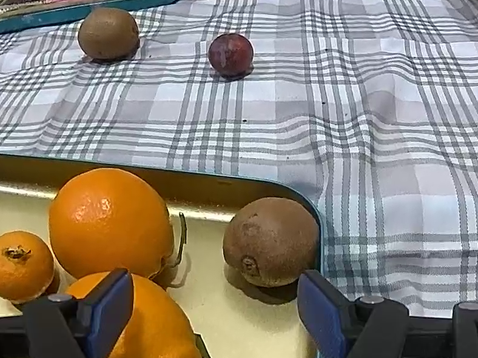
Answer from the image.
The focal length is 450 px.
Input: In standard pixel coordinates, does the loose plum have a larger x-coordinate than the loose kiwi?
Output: yes
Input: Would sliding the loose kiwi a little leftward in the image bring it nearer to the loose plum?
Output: no
